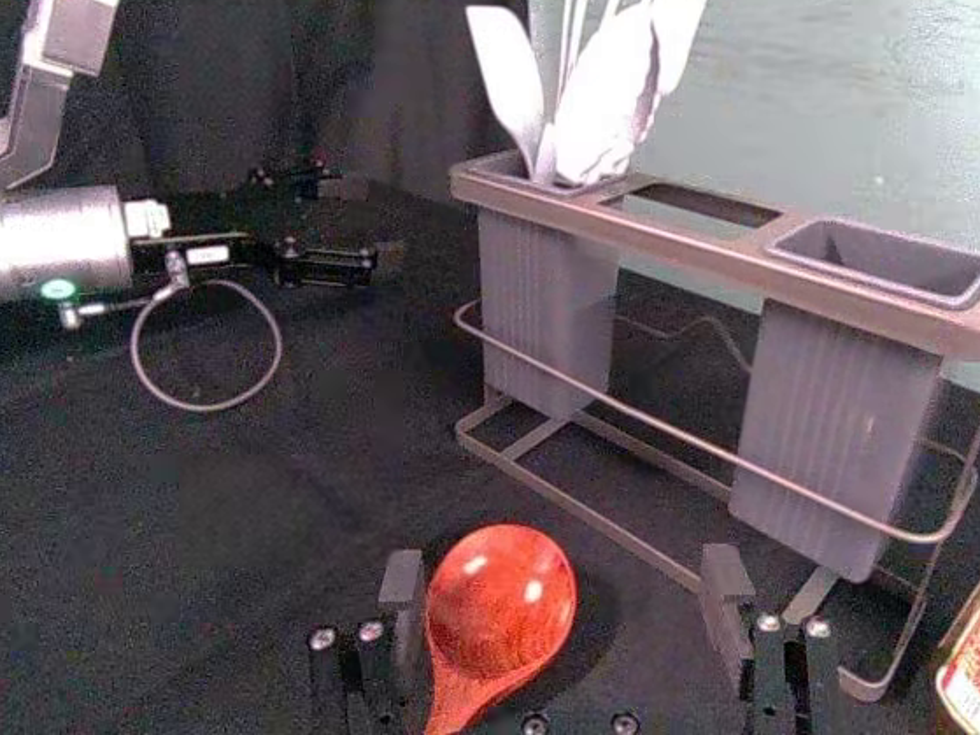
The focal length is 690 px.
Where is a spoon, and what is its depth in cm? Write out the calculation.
Location: (502, 602)
Edges: (501, 525), (501, 699)
Apparent size = 699 - 525 = 174 px
Real size ≈ 6.9 cm
Depth = focal length · real size / apparent size = 690 · 6.9 / 174 = 27.4 cm
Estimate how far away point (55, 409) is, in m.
0.43
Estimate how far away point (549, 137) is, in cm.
30.5
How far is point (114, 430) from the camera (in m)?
0.41
